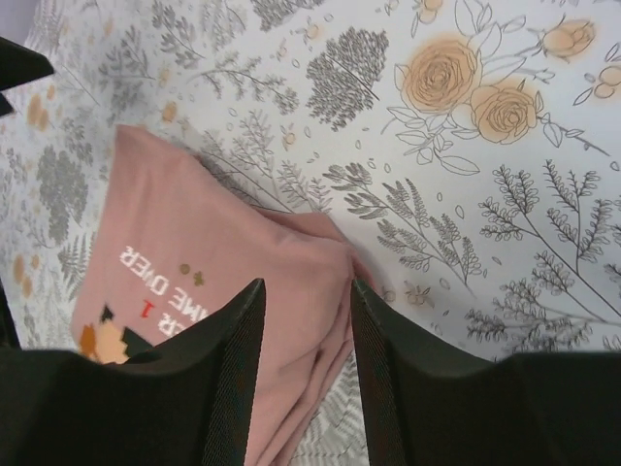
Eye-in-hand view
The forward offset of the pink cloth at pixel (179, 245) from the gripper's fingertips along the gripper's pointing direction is 85 millimeters.
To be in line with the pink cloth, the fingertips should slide 90 millimeters left.
